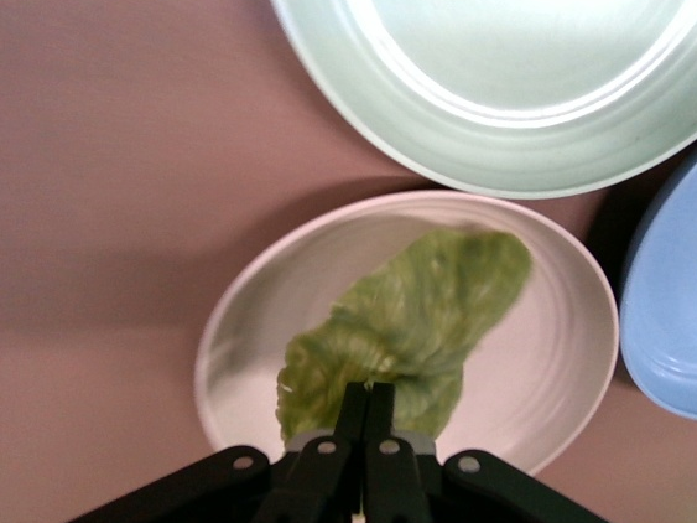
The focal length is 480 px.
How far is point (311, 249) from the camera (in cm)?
19.9
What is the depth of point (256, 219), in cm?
20.0
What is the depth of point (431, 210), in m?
0.194
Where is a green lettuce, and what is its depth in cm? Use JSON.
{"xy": [405, 326], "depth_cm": 16.0}
